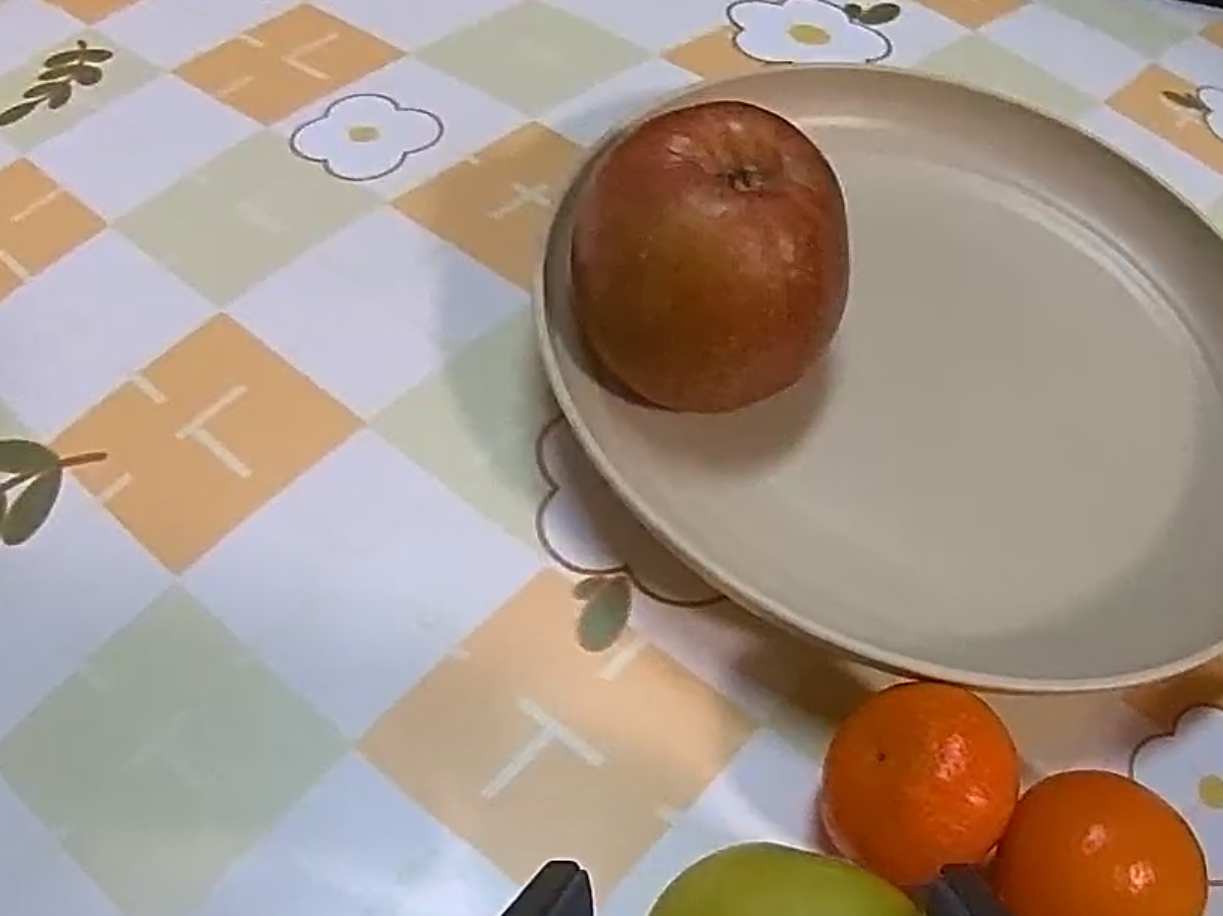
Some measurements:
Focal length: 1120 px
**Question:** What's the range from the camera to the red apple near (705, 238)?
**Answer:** Somewhere near 20.8 centimetres.

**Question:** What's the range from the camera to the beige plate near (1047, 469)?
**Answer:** Somewhere near 26.0 centimetres.

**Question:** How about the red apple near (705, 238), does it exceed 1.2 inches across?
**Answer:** Yes

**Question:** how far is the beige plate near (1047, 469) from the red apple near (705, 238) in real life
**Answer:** About 10.2 centimetres.

